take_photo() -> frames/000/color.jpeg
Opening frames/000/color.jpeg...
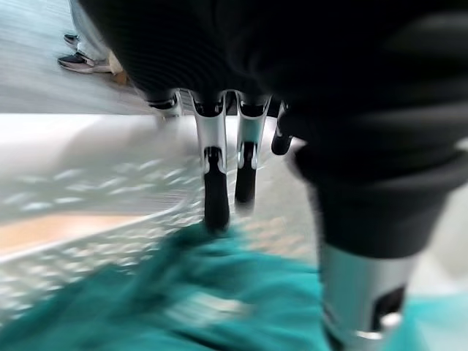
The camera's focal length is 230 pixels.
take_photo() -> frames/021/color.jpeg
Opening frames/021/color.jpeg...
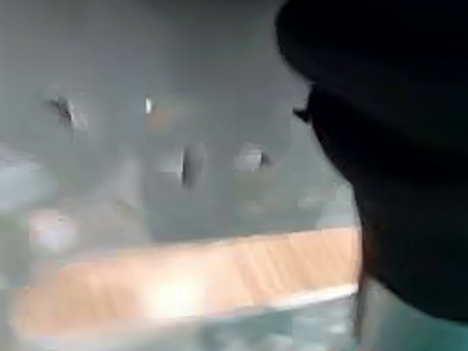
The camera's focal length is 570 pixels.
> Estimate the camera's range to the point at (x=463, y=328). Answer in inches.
4.0 inches
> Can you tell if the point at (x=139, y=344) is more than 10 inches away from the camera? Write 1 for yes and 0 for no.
0
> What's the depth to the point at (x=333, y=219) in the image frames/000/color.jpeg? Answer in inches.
2.5 inches
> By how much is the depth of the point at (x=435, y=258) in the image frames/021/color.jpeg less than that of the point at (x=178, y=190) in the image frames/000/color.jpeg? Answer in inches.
2.6 inches
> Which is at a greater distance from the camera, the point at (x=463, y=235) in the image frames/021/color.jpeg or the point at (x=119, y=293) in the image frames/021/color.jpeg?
The point at (x=119, y=293) in the image frames/021/color.jpeg
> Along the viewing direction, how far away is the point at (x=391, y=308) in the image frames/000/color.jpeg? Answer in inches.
2.7 inches
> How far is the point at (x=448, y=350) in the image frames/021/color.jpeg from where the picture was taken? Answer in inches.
4.1 inches
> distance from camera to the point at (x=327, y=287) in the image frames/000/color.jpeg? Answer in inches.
2.9 inches
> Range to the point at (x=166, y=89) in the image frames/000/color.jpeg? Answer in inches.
3.2 inches
